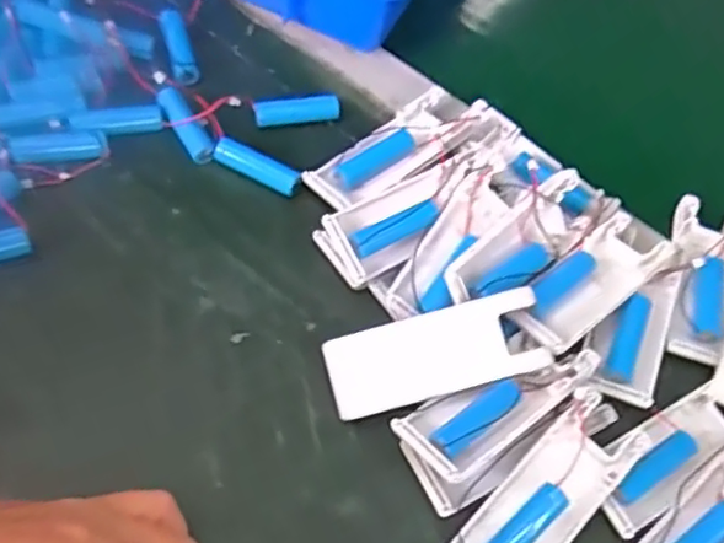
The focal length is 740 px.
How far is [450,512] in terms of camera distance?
0.33 metres

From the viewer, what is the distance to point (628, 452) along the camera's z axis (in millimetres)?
347

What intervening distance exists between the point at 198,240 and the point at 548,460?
21.0cm

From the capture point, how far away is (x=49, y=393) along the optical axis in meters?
0.35

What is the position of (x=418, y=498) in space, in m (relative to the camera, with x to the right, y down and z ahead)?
(0.026, 0.105, 0.341)

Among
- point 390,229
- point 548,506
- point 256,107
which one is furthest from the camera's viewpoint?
point 256,107

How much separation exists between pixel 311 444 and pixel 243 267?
10.1 centimetres

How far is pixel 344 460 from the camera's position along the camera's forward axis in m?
0.35

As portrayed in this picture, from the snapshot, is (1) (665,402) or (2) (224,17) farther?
(2) (224,17)

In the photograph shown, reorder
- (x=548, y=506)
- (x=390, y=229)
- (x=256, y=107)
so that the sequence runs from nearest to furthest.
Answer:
1. (x=548, y=506)
2. (x=390, y=229)
3. (x=256, y=107)

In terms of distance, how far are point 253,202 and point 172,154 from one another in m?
0.05

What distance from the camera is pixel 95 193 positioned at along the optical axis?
1.297ft

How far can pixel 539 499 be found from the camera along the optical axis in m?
0.33

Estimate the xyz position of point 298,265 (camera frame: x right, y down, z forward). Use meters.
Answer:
(-0.034, -0.003, 0.392)

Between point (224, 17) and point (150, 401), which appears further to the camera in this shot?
point (224, 17)

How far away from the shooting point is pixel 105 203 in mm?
389

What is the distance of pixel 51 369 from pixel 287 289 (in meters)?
0.12

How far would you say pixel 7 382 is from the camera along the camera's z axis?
347 millimetres

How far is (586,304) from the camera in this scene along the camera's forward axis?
1.246 ft

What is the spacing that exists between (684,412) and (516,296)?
116 mm

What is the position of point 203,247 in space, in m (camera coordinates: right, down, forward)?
(-0.085, -0.013, 0.393)

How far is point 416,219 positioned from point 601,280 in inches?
4.12
